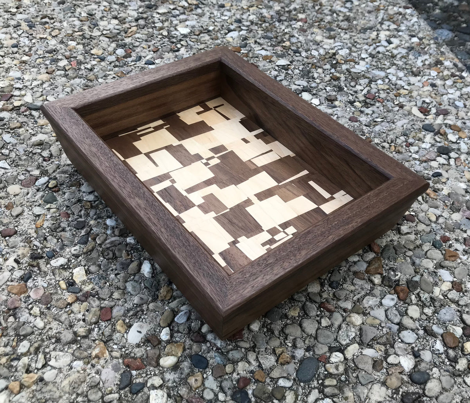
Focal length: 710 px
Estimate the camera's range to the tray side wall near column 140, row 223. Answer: about 24.1 in
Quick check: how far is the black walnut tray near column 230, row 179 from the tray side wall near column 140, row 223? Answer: about 5.4 in
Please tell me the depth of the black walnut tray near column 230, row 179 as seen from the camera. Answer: about 28.2 in
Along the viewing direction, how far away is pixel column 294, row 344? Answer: about 24.8 in
